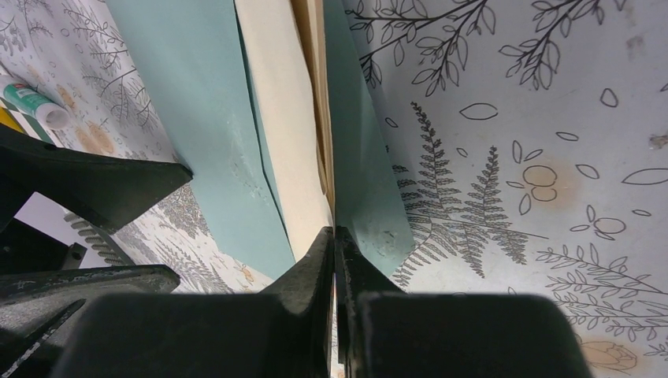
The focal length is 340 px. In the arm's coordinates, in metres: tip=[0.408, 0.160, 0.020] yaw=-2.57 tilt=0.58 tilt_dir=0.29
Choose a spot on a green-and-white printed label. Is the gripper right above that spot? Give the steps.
Green-and-white printed label: at (21, 94)
Spot straight below the gripper: (348, 219)
Offset right in the image ≈ -0.319 m
Offset up in the image ≈ -0.012 m (measured parallel to the ground, though from here the point appears above the landing spot)
Image right, in the arm's axes = (cos(yaw), sin(yaw)) = (cos(-2.57), sin(-2.57)) = (-0.841, -0.541)
Image up, in the arm's axes = (-sin(yaw), cos(yaw)) = (0.541, -0.841)
Move = offset right × image right + offset up × image up = -0.319 × (-0.841, -0.541) + (-0.012) × (0.541, -0.841) = (0.262, 0.183) m
New position = tip + move = (0.408, 0.160) + (0.262, 0.183) = (0.670, 0.343) m
Distance to move = √(0.262² + 0.183²) = 0.320 m
Lined up (within 0.02 m)? 0.320 ≥ 0.02, so no
